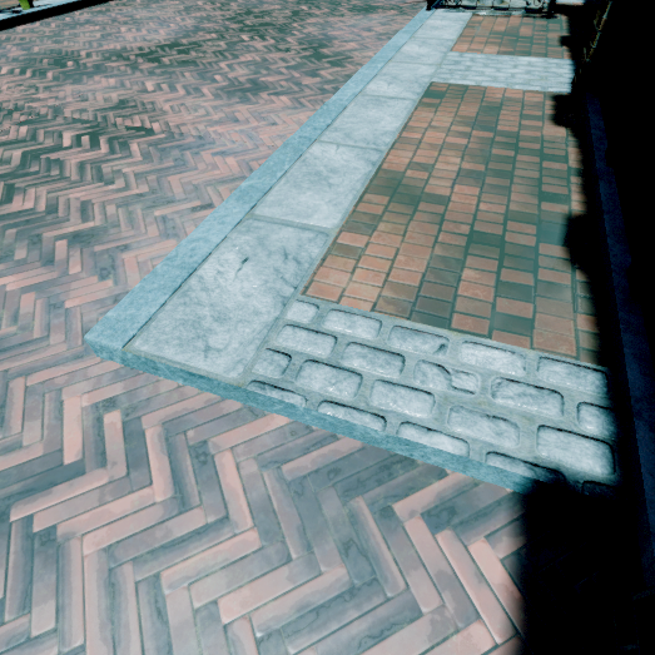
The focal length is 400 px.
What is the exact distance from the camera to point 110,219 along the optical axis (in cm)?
303

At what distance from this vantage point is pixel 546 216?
8.75 ft

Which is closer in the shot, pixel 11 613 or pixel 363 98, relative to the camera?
pixel 11 613

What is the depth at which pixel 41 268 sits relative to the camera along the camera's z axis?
8.68 feet

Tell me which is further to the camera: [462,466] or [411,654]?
[462,466]

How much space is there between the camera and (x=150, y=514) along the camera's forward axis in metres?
1.56

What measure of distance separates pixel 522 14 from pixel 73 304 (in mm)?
8397

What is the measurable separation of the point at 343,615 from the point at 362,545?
0.73 feet

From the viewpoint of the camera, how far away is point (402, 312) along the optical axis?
2.10 metres

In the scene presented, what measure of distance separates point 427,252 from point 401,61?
3.90 m

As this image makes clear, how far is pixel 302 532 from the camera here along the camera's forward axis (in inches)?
58.8

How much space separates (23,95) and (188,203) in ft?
12.3

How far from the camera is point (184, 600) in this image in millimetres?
1360

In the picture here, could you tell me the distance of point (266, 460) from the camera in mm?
1694

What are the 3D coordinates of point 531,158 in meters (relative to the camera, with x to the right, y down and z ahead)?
(1.65, -1.36, 3.23)

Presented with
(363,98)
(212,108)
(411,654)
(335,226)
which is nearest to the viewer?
(411,654)

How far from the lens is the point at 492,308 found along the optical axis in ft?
6.88

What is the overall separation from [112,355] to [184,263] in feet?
2.19

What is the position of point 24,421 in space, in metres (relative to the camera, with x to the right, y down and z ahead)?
(-1.40, 0.44, 1.87)

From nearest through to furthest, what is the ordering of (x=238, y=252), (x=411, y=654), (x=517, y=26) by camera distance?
(x=411, y=654) → (x=238, y=252) → (x=517, y=26)

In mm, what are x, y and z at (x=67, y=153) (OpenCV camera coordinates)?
(-2455, -1641, 3845)

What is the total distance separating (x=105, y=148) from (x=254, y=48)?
12.0ft

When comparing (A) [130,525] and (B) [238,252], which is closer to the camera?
(A) [130,525]
